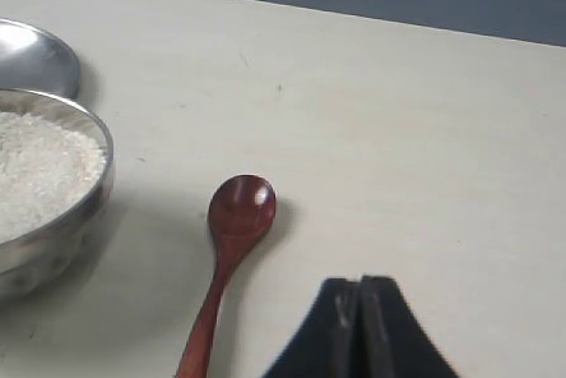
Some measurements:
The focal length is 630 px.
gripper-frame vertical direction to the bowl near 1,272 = down
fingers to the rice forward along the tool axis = 8.3 inches
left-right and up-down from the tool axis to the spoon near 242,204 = left: 2.7 inches, down: 3.5 inches
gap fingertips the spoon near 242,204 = 10.5 inches
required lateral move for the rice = left
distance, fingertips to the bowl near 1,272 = 8.5 inches
